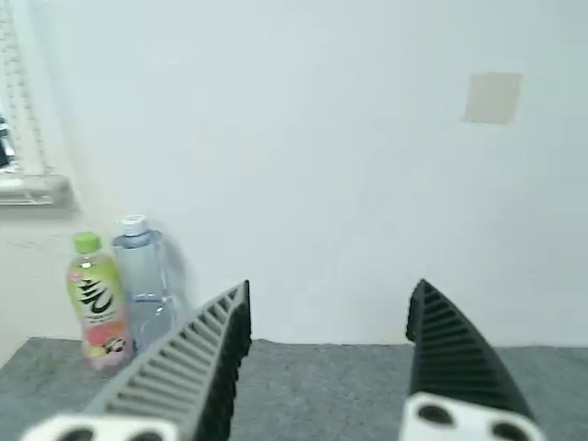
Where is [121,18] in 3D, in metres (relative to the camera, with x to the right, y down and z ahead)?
(-0.194, -0.231, 0.473)

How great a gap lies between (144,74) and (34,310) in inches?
16.33

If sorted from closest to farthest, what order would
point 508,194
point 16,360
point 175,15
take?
point 175,15, point 508,194, point 16,360

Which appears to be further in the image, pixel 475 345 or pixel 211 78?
pixel 211 78

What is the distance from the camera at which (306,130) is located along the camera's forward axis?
509 mm

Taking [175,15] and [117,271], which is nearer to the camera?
[175,15]

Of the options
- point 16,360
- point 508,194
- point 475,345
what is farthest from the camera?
point 16,360

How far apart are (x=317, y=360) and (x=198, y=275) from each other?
21.1cm

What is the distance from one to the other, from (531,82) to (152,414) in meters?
0.531

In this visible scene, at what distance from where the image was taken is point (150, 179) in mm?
548

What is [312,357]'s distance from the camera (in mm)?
601

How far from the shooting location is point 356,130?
1.657 feet

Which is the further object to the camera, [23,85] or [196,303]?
[196,303]

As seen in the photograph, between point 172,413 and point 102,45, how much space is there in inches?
20.28

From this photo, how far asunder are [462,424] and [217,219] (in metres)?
0.511

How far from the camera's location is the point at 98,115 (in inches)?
20.44

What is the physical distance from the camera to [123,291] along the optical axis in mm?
558

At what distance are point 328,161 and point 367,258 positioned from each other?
149mm

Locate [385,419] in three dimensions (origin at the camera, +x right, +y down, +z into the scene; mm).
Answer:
(113, 239, 503)

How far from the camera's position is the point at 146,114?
0.514 meters

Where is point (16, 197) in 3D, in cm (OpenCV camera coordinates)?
(-36.6, -3.2, 55.2)

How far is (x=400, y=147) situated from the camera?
50.9 cm

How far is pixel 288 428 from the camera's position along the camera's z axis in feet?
1.622
